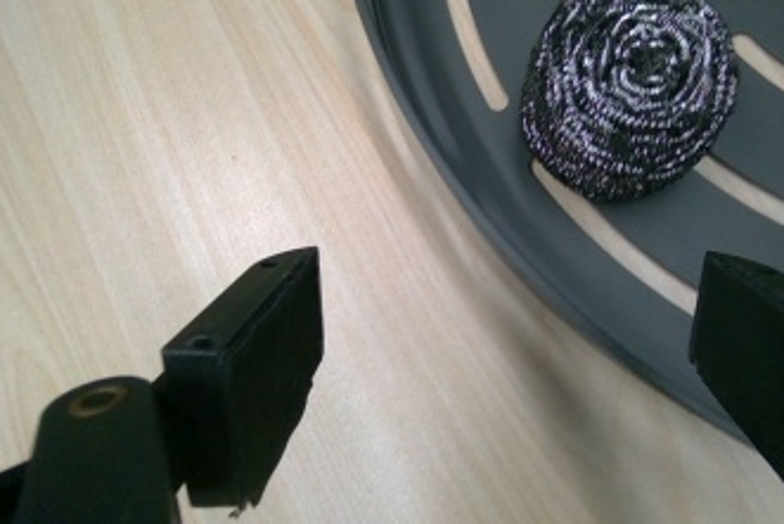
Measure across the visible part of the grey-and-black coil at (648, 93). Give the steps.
Real size ~ 5.8 cm
Edge pixels: (522, 93), (735, 93)
Size in the image = 735 - 522 = 213 px
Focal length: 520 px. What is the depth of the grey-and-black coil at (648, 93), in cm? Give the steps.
Distance from the camera = focal length * real size / size in the image = 520 * 5.8 / 213 = 14.2 cm
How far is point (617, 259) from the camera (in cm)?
17.0
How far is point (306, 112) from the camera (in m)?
0.190
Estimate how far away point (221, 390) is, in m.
0.064
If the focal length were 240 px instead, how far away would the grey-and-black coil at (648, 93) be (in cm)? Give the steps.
Distance from the camera = focal length * real size / size in the image = 240 * 5.8 / 213 = 6.5 cm
